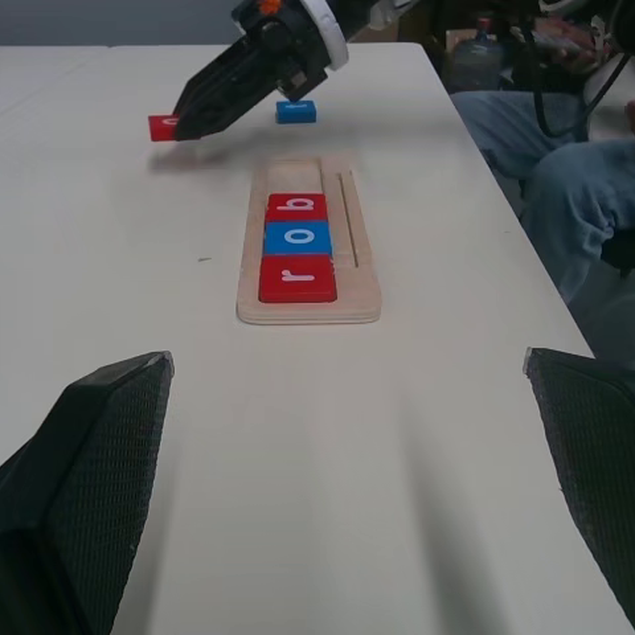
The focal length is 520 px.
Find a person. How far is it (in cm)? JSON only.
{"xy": [626, 146], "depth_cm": 87.7}
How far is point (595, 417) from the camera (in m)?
0.080
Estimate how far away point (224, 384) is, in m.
0.193
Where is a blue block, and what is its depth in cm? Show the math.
Pixel: (294, 113)
Endpoints: (275, 112), (315, 112)
Size in the image = 315 − 275 = 40 px
True size ≈ 3.2 cm
Depth = focal length × true size / size in the image = 520 × 3.2 / 40 = 41.6 cm
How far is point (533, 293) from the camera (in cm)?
23.8
